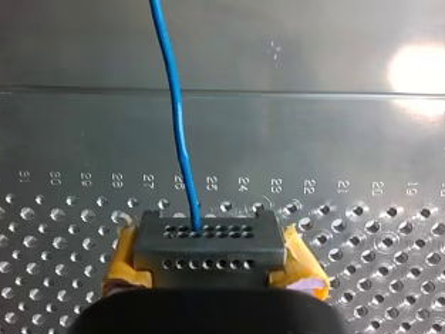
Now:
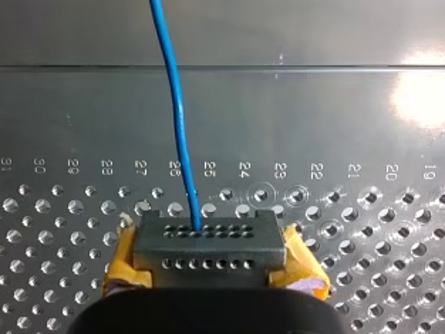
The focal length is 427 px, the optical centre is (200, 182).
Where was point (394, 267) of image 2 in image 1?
[378, 273]
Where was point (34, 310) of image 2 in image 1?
[48, 308]
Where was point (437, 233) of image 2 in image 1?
[417, 243]
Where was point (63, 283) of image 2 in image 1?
[75, 284]
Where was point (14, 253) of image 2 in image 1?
[30, 257]
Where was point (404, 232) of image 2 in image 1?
[388, 242]
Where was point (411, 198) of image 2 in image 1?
[395, 211]
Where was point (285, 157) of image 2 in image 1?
[280, 172]
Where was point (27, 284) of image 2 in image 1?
[42, 285]
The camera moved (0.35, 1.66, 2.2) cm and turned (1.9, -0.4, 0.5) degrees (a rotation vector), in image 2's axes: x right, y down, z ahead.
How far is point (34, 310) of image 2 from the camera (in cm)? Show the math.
In image 1: (48, 308)
Lens distortion: small
Without the rotation = (48, 308) rotated by (-1.9, 0.4, -0.5) degrees = (51, 325)
Parallax in x = 51 - 34 = 17 px
Pixels from centre = 51 - 200 = -149 px
Depth = (focal length · move right - pixels from centre · move ahead) / parallax = (427 · 0.35 - (-149) · 2.2) / 17 = (149.45 - (-327.8)) / 17 = 477.25 / 17 = 28.1 cm
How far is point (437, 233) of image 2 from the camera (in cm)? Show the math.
In image 1: (417, 243)
Lens distortion: small
Without the rotation = (417, 243) rotated by (-1.9, 0.4, -0.5) degrees = (423, 256)
Parallax in y = 256 - 233 = 23 px
Pixels from centre = 256 - 182 = 74 px
Depth = (focal length · move down - pixels from centre · move ahead) / parallax = (427 · 1.66 - 74 · 2.2) / 23 = (708.82 - 162.8) / 23 = 546.02 / 23 = 23.7 cm
